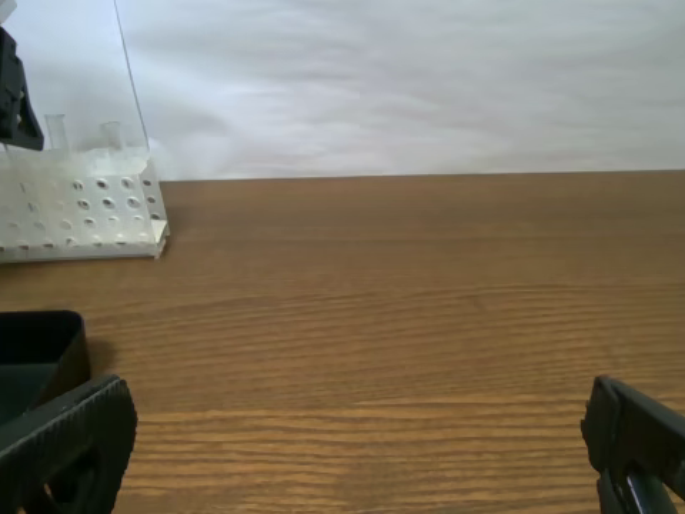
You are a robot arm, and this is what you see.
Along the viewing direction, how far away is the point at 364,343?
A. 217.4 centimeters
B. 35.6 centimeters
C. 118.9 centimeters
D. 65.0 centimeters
B
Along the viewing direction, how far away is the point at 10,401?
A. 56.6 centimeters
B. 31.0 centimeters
B
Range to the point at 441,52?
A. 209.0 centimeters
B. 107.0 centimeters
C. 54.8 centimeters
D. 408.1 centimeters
C
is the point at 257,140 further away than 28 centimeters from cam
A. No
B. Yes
B
